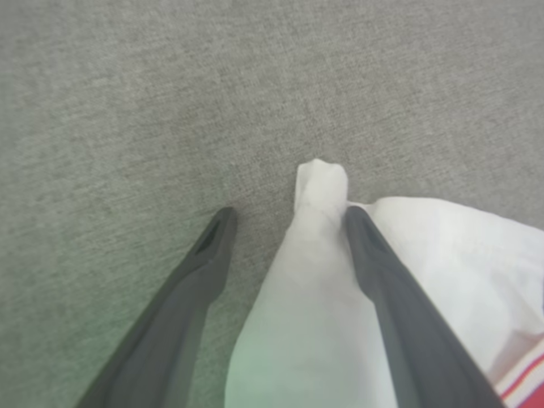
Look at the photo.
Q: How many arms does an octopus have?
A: Eight arms
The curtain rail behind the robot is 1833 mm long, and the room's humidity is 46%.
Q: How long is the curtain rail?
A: The curtain rail is 1833 mm long.
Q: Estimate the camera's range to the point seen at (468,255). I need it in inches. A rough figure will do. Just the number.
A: 4
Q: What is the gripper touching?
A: A white cloth
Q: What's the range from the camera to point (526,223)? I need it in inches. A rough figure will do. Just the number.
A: 5
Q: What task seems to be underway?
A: Handling or folding fabric
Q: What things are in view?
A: A white cloth with some red at one edge, two dark gripper fingers and a grey woven-looking surface are in view.
